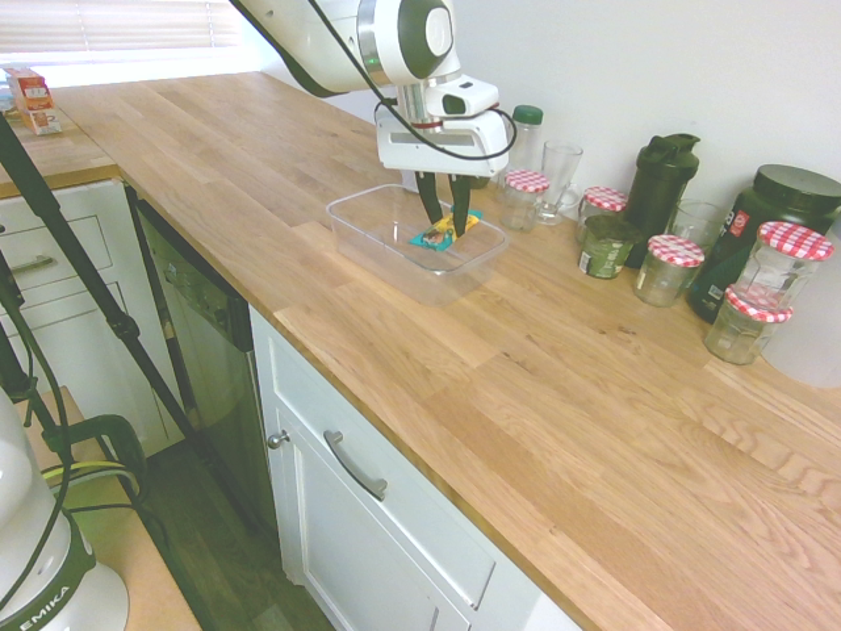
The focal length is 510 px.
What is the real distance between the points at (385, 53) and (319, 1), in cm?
10.2
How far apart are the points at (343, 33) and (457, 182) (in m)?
0.24
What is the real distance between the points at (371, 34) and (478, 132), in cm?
17.1
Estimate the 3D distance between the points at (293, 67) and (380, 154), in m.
0.21
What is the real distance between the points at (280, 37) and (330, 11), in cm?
6.3
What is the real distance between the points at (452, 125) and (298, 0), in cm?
21.7
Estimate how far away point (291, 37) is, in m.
0.52
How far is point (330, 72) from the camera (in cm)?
55.6
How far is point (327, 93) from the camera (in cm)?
59.6
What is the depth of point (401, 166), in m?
0.73
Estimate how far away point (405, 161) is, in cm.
72.3
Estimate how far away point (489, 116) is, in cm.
62.5
